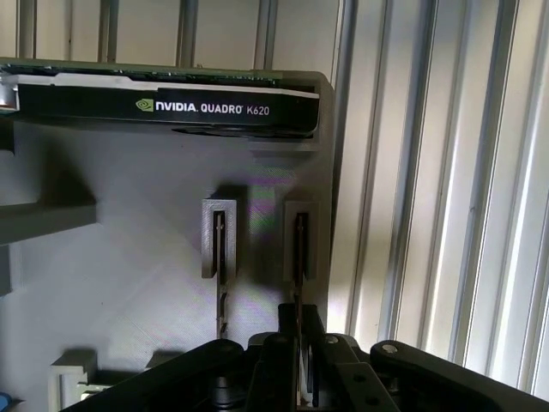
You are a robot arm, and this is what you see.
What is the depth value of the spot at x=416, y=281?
Roughly 7.0 in.
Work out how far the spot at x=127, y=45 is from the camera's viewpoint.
Roughly 6.5 in.
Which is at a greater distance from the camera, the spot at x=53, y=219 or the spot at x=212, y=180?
The spot at x=212, y=180.
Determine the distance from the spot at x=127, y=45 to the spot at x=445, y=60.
Roughly 6.2 in.
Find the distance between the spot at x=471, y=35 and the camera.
Roughly 6.5 in.
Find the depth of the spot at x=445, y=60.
Roughly 6.5 in.
